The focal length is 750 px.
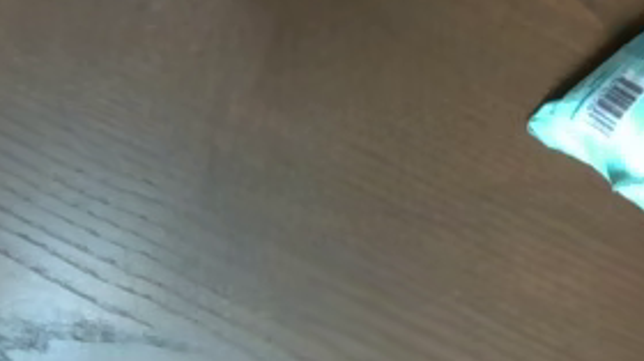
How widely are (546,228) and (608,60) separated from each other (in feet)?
0.237

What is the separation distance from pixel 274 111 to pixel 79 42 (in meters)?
0.078

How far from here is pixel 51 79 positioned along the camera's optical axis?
283 mm

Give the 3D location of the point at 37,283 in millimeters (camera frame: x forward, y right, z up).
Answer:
(292, -112, -41)

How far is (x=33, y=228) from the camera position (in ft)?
0.947

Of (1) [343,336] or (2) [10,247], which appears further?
(1) [343,336]

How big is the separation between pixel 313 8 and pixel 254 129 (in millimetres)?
52

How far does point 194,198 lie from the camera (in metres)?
0.295

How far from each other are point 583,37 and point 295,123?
12.2 centimetres

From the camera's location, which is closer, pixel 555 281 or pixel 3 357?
pixel 3 357

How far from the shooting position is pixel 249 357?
0.306m

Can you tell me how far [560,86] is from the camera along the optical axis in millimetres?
308

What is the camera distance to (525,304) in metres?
0.319

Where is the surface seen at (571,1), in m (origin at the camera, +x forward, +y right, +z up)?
(0.304, 0.100, 0.072)

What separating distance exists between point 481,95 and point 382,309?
97 millimetres

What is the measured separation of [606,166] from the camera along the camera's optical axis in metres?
0.290

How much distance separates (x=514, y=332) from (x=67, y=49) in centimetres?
21.5

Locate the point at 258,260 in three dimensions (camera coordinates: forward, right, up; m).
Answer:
(0.302, -0.026, -0.033)

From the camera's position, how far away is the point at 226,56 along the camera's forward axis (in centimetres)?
29.0

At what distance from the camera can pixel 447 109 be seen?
0.303 m

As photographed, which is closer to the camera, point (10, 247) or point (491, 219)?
point (10, 247)
